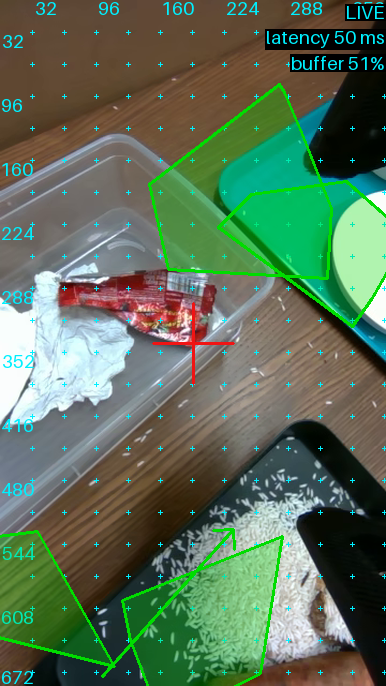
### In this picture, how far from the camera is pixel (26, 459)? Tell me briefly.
I'd say 278 mm.

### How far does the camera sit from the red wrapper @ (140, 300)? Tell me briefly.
Roughly 311 mm.

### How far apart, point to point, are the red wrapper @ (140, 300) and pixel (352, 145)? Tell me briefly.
Looks like 245 mm.

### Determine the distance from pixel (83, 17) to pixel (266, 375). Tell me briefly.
Around 401 mm.

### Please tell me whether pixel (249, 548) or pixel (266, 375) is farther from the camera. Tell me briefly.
Pixel (266, 375) is further away.

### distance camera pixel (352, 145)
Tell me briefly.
I'd estimate 81 mm.

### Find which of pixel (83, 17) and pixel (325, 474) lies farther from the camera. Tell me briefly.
Probably pixel (83, 17).

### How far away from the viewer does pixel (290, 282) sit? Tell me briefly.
364 mm or so.

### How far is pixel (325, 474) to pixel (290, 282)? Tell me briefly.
About 188 mm apart.

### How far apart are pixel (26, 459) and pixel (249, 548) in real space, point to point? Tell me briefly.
Looks like 190 mm.

